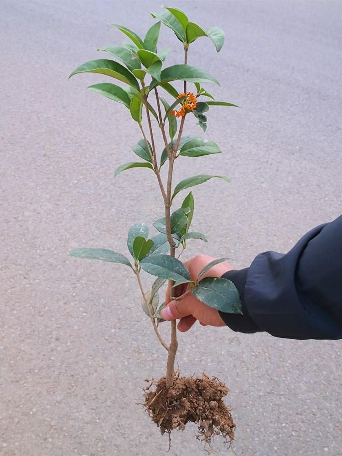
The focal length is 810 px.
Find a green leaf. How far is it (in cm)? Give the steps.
Location: (108, 71)
Edge pixels: (78, 66), (137, 81)
Apparent size = √((137 − 78)² + (81 − 66)²) = 61 px
Actual size ≈ 7.1 cm
Distance from the camera = focal length × actual size / apparent size = 810 × 7.1 / 61 = 94.3 cm
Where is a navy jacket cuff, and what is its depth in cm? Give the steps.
Location: (238, 318)
Edge pixels: (235, 269), (242, 332)
Apparent size = √((242 − 235)² + (332 − 269)²) = 63 px
Actual size ≈ 8.3 cm
Distance from the camera = focal length × actual size / apparent size = 810 × 8.3 / 63 = 106.7 cm
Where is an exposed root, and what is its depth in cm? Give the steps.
Location: (190, 406)
Edge pixels: (145, 392), (231, 419)
Apparent size = √((231 − 145)² + (419 − 392)²) = 90 px
Actual size ≈ 13.3 cm
Distance from the camera = focal length × actual size / apparent size = 810 × 13.3 / 90 = 119.7 cm
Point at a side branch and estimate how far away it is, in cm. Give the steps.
Location: (150, 312)
Edge pixels: (135, 266), (167, 351)
Apparent size = √((167 − 135)² + (351 − 266)²) = 91 px
Actual size ≈ 12.7 cm
Distance from the camera = focal length × actual size / apparent size = 810 × 12.7 / 91 = 113.0 cm
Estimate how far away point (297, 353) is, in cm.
155.8
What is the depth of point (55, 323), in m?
1.557
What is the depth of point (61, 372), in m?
1.458
